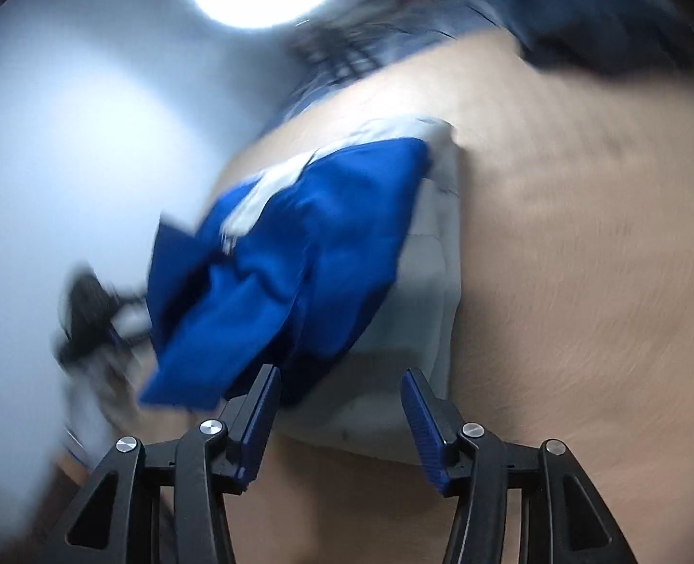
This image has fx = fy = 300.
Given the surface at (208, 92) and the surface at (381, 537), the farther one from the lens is the surface at (208, 92).
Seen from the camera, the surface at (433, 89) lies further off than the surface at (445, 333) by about 0.149 meters.
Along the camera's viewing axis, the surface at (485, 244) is 0.166 meters out.
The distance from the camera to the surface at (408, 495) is 0.139 meters.
